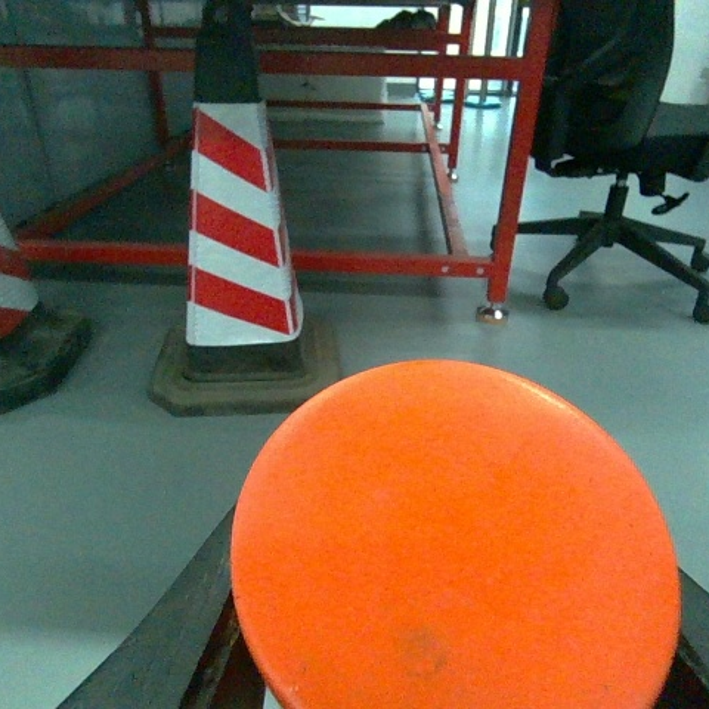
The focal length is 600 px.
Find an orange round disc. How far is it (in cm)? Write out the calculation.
Position in the image: (451, 545)
Edges: (232, 534), (668, 534)
Span in the image = 668 − 232 = 436 px
Real span ≈ 4.7 cm
Distance = focal length × real span ÷ span in the image = 600 × 4.7 ÷ 436 = 6.5 cm
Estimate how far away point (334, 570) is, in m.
0.061
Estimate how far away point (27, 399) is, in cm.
111.0
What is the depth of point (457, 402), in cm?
6.7
